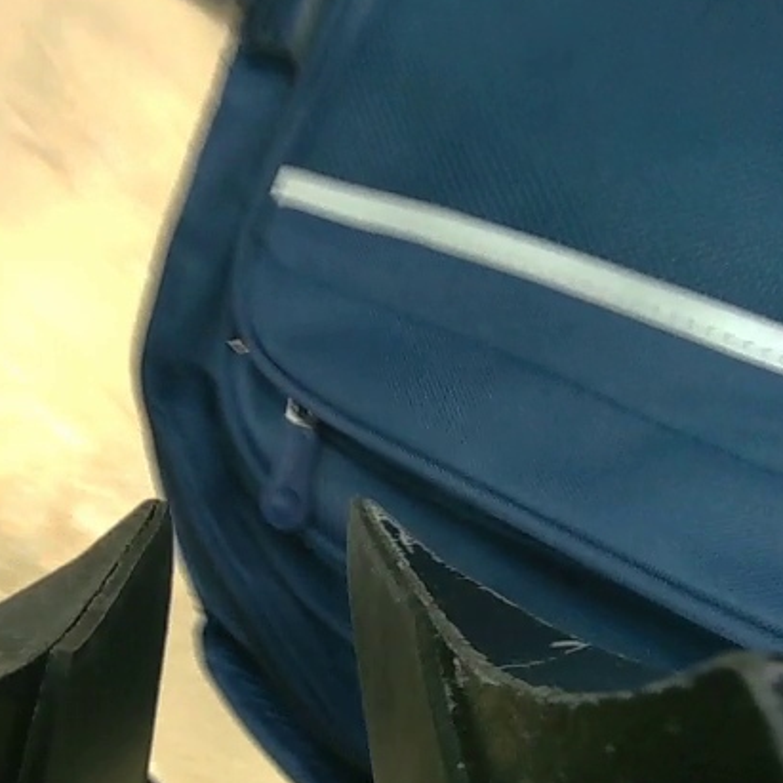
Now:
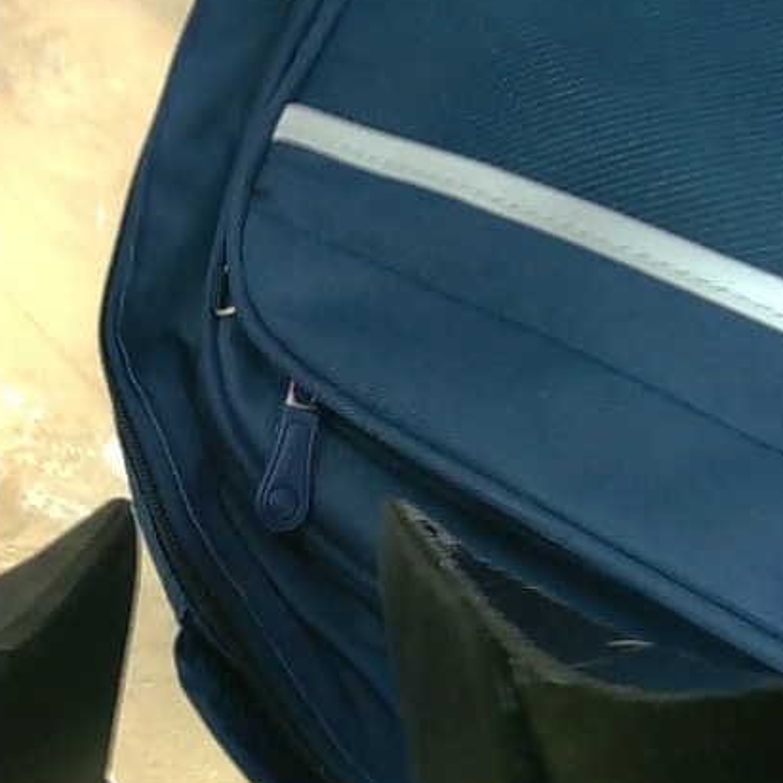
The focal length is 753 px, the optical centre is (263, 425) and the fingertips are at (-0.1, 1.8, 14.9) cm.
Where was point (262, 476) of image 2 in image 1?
[269, 481]
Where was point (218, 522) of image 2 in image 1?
[230, 521]
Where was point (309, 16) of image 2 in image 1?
[304, 92]
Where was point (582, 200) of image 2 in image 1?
[532, 237]
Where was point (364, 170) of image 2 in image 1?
[349, 219]
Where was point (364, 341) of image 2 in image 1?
[348, 362]
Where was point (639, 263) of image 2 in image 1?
[579, 287]
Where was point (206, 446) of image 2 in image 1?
[223, 459]
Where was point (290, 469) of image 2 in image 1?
[292, 475]
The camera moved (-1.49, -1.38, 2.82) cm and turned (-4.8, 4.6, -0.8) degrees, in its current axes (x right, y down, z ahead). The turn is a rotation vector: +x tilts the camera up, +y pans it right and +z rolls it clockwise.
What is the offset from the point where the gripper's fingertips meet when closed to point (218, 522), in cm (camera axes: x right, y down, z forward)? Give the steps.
Match in image 1: (230, 521)
Lens distortion: small
With the camera's turn undone = (230, 521) rotated by (4.8, -4.6, 0.8) degrees = (169, 457)
Disparity in y = 457 − 522 = -65 px
Pixels from centre = 457 − 425 = 32 px
Depth = (focal length × move down − pixels from centre × move ahead) ÷ disparity = (753 × (-1.38) − 32 × 2.82) ÷ (-65) = (-1039.14 − 90.24) ÷ (-65) = -1129.38 ÷ (-65) = 17.4 cm
Right of the camera = (x − centre x) × depth ÷ focal length = (218 − 263) × 17.4 ÷ 753 = -1.0 cm
Down from the camera = (y − centre y) × depth ÷ focal length = (522 − 425) × 17.4 ÷ 753 = 2.2 cm
From the fingertips = (right, down, depth) − fingertips = (-1.0, 2.2, 17.4) − (-0.1, 1.8, 14.9) = (-0.9, 0.4, 2.5) cm
If I closed now, would that point be between the fingertips? no
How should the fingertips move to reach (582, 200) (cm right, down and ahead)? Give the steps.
Match in image 1: (532, 237)
Lens distortion: small
With the camera's turn undone = (532, 237) rotated by (4.8, -4.6, 0.8) degrees = (474, 177)
Disparity in x = 474 − 582 = -108 px
Pixels from centre = 474 − 263 = 211 px
Depth = (focal length × move right − pixels from centre × move ahead) ÷ disparity = (753 × (-1.49) − 211 × 2.82) ÷ (-108) = (-1121.97 − 595.02) ÷ (-108) = -1716.99 ÷ (-108) = 15.9 cm
Right of the camera = (x − centre x) × depth ÷ focal length = (582 − 263) × 15.9 ÷ 753 = 6.7 cm
Down from the camera = (y − centre y) × depth ÷ focal length = (200 − 425) × 15.9 ÷ 753 = -4.8 cm
From the fingertips = (right, down, depth) − fingertips = (6.7, -4.8, 15.9) − (-0.1, 1.8, 14.9) = (6.8, -6.6, 1.0) cm
If I closed now, would that point be between the fingertips? no
